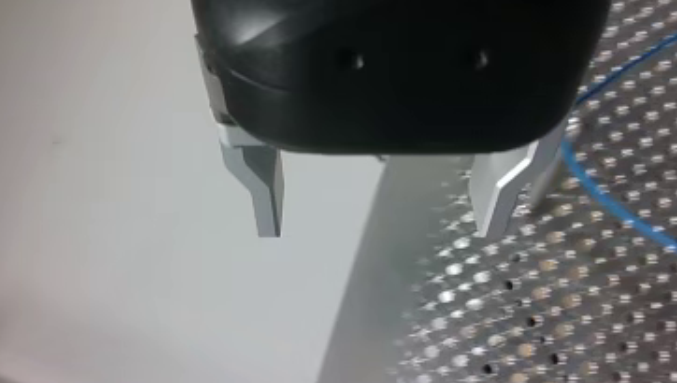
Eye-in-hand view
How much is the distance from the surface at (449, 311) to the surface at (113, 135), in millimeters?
1094 millimeters
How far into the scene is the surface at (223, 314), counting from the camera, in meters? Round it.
1.17 meters
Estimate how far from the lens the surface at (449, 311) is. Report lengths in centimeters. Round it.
40 centimeters
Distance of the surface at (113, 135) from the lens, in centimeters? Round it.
130 centimeters
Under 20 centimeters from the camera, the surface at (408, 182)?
nope
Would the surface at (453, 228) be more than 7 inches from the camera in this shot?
yep
